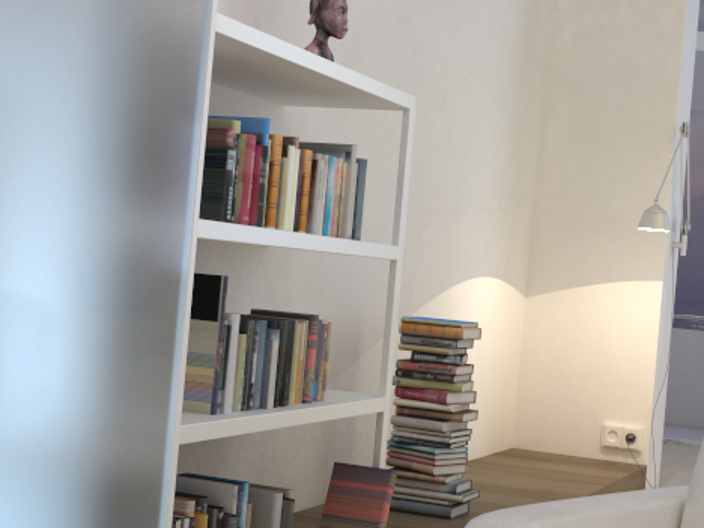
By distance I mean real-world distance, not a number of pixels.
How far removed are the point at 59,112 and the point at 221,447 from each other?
210 cm

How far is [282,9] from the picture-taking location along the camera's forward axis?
4.25 meters

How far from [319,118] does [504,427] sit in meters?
2.69

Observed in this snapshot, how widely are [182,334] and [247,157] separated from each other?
862 mm

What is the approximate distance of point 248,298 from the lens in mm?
4202

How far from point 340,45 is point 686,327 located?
9.84 m

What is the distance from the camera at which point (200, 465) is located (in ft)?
13.2

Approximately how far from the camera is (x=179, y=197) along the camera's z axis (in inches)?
99.4

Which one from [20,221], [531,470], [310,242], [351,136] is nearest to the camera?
[20,221]

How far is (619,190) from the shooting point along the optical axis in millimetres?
6682

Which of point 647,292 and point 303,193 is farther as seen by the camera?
point 647,292

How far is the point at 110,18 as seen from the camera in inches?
90.0

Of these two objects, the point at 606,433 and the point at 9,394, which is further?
the point at 606,433

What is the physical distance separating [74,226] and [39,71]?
0.87 feet

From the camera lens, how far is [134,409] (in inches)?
96.3

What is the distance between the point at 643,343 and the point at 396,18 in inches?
94.4

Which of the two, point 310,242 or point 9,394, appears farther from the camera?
point 310,242

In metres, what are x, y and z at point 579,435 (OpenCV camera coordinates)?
(1.16, 0.87, 6.72)

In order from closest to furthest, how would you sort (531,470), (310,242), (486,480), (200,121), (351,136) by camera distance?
(200,121)
(310,242)
(351,136)
(486,480)
(531,470)

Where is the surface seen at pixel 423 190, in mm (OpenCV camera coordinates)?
(294, -302, 5464)

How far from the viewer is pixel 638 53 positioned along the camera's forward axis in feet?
21.9

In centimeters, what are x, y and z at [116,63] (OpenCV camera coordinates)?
(-40, -34, 231)

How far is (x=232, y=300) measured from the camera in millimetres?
4112
